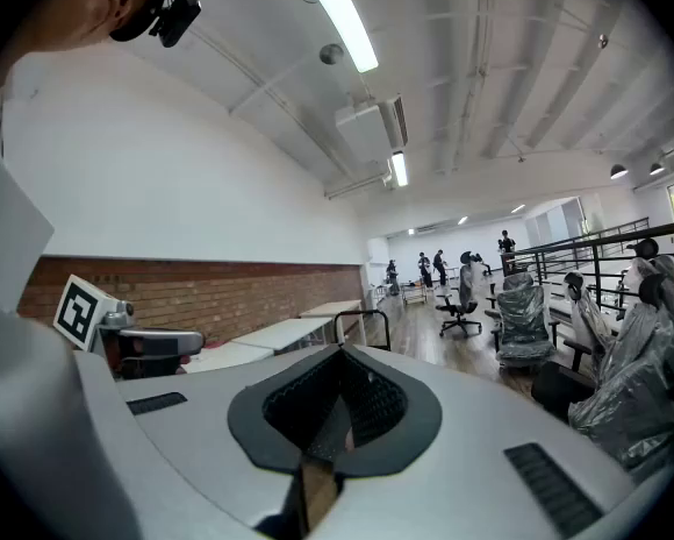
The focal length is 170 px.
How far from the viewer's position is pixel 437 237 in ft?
16.695

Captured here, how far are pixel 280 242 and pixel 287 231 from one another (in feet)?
0.730

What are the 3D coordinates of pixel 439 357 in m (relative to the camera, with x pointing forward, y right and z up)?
(1.792, 1.213, -1.059)

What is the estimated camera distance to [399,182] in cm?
311.5

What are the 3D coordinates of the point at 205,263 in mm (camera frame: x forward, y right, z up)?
(1248, -1084, 42)

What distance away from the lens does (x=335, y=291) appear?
3262 mm

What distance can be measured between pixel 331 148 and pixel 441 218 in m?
3.092

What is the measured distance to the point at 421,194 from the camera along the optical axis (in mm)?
4024

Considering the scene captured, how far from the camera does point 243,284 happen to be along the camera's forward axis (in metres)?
1.572

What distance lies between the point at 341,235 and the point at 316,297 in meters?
1.497

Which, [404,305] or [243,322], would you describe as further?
[404,305]

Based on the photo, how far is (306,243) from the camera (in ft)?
7.917

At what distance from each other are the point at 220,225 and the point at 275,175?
1.123 meters

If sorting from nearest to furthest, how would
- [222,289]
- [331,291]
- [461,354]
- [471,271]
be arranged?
1. [222,289]
2. [461,354]
3. [471,271]
4. [331,291]

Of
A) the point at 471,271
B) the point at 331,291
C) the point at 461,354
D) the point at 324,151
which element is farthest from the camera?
the point at 331,291

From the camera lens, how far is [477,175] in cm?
330.8

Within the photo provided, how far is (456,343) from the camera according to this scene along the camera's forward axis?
1.988 metres

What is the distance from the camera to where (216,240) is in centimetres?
124.2

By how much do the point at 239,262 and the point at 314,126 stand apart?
213.0 centimetres

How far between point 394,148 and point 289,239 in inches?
77.07

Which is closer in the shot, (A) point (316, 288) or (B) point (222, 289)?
(B) point (222, 289)

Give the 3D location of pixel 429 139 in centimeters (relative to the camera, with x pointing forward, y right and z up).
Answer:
(256.6, 174.4, 246.1)

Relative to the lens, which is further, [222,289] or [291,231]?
[291,231]
